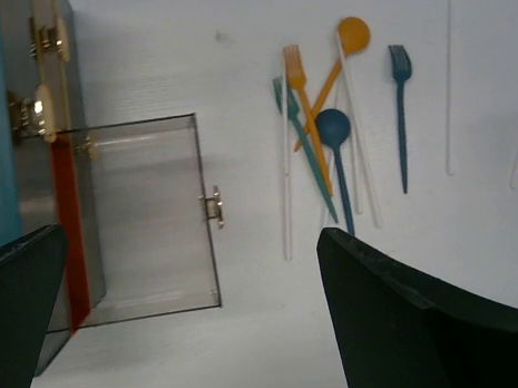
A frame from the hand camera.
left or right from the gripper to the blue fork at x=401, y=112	Right
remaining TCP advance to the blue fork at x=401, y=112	311 millimetres
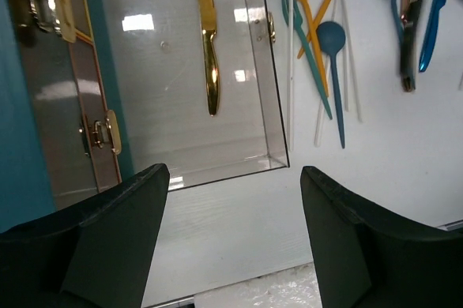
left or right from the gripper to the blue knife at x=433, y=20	Right
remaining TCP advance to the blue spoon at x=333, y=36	278 millimetres
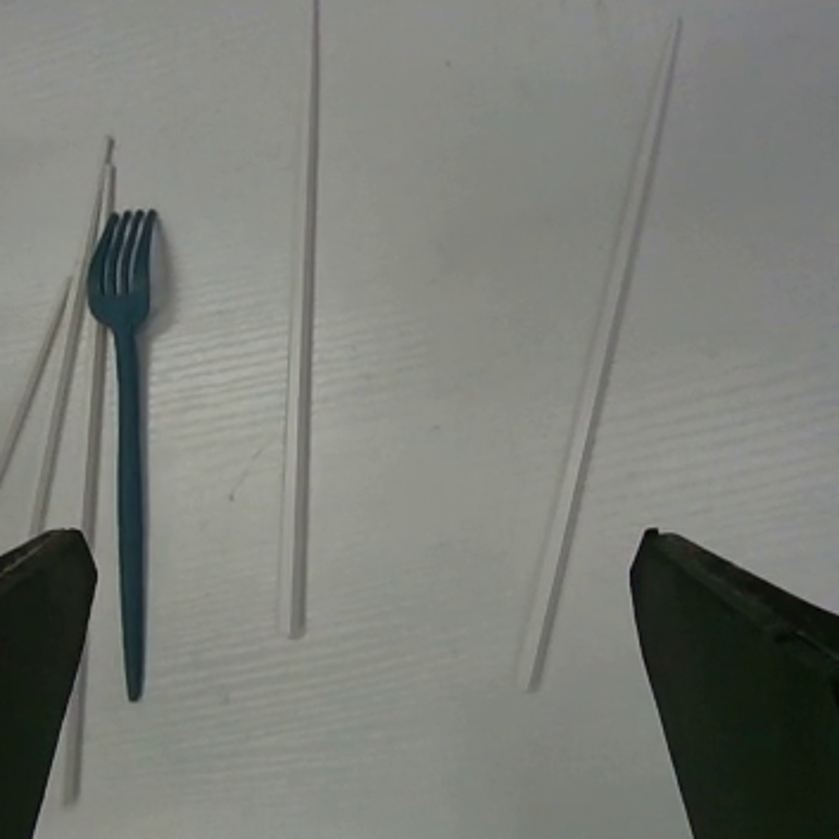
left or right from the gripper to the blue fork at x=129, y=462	Left
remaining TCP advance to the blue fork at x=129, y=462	125 millimetres
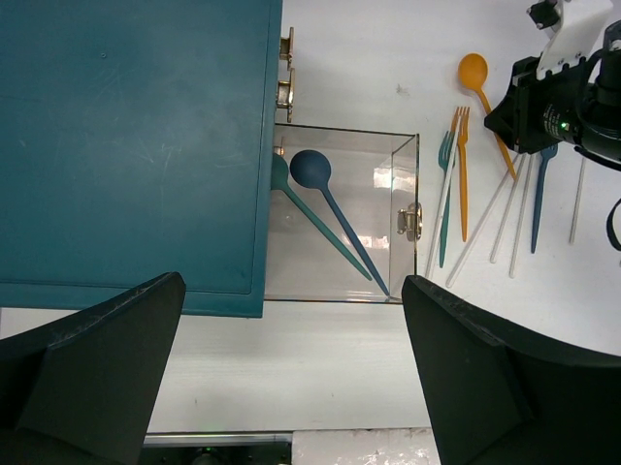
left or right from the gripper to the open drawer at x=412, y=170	Right
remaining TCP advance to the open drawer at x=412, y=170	305 millimetres
